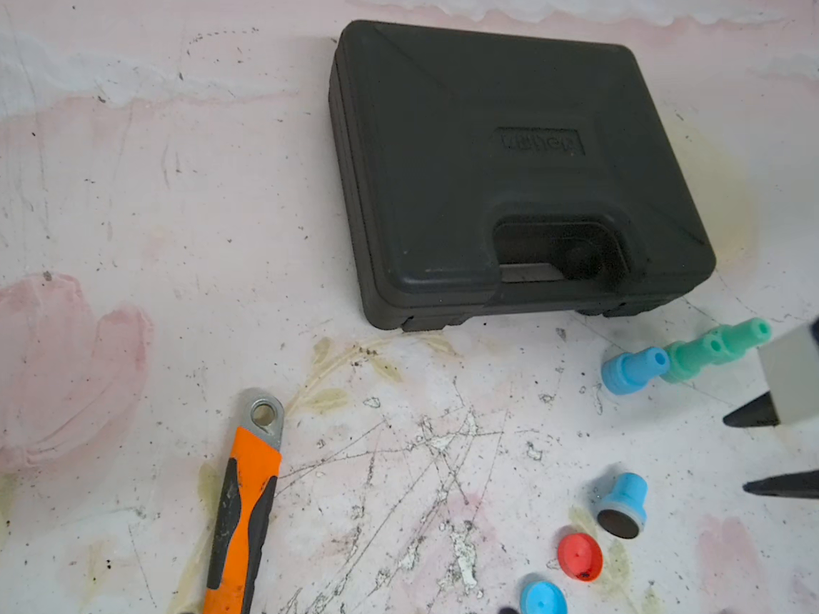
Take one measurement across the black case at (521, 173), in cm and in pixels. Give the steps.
Actual size ~ 18.3 cm
Endpoints: (511, 36), (531, 310)
Size in the image = sqrt((531 - 511)**2 + (310 - 36)**2) = 275 px
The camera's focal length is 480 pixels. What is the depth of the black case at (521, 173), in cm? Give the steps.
Distance from the camera = focal length * actual size / size in the image = 480 * 18.3 / 275 = 31.9 cm
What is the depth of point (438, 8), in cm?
42.7
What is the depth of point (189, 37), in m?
0.357
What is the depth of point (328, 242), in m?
0.330
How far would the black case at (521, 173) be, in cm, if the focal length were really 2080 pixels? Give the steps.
Distance from the camera = focal length * actual size / size in the image = 2080 * 18.3 / 275 = 138.4 cm
